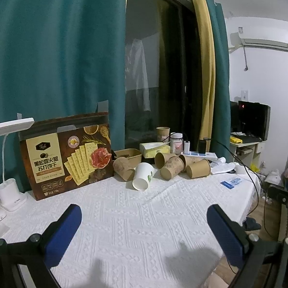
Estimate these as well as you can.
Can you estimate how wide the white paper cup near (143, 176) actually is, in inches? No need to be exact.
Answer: My estimate is 2in.
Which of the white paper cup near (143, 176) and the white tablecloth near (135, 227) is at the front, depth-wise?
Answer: The white tablecloth.
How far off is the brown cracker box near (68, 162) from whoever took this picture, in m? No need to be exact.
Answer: About 0.47m from the camera.
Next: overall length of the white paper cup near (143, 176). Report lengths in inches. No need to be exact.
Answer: It's about 4in long.
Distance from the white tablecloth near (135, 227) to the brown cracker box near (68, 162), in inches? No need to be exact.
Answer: 12in or so.
